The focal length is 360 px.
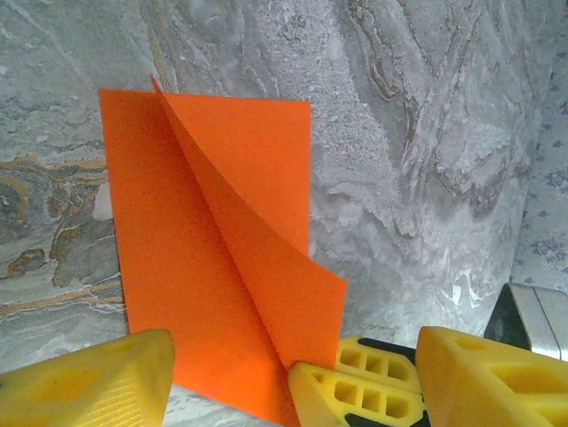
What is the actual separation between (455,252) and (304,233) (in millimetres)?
233

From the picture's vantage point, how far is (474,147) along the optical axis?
0.341 m

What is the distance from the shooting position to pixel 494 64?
34.4 centimetres

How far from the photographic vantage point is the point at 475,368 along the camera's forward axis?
0.221 feet

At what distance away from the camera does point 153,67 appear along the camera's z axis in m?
0.121

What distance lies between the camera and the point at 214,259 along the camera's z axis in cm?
14.5

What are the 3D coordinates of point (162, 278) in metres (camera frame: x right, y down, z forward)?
(-0.046, 0.025, 0.135)

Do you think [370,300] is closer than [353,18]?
No

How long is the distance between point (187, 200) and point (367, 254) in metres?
0.143

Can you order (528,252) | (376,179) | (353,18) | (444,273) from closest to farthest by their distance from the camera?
1. (353,18)
2. (376,179)
3. (444,273)
4. (528,252)

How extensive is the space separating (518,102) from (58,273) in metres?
0.491

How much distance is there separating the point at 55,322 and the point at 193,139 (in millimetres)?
77

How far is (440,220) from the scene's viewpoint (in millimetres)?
314

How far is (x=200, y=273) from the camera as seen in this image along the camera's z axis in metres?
0.143

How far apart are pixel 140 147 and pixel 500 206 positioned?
1.479 feet

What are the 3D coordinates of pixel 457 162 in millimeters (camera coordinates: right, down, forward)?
(157, -46, 319)

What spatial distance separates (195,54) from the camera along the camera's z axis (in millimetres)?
131

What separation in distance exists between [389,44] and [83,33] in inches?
6.76

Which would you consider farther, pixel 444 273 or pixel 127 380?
pixel 444 273

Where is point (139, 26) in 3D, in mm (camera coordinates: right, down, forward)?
(-47, -61, 116)

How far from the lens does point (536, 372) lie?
0.069 meters

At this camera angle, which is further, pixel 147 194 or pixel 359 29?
pixel 359 29

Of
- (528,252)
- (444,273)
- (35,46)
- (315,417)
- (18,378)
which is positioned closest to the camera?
(18,378)
